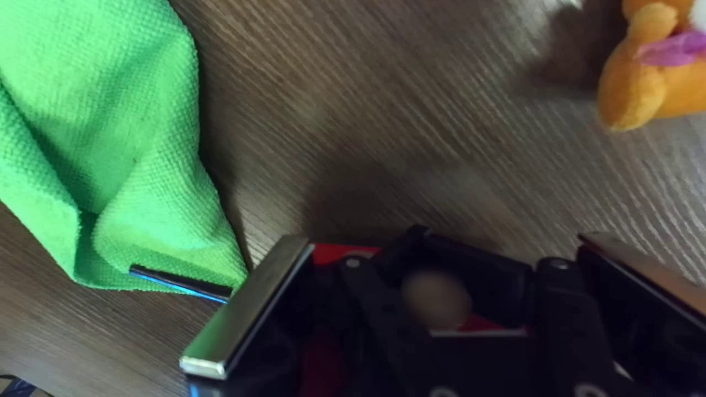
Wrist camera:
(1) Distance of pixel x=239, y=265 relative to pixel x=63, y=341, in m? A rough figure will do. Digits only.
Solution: 0.13
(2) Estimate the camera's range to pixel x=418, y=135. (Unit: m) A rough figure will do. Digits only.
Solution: 0.18
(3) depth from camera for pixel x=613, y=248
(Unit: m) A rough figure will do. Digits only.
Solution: 0.13
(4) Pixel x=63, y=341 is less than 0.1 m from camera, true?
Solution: No.
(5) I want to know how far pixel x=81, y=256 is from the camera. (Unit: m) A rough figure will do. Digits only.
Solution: 0.19
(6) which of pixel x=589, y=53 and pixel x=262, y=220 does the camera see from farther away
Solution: pixel x=262, y=220
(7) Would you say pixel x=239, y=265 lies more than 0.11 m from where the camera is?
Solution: Yes.
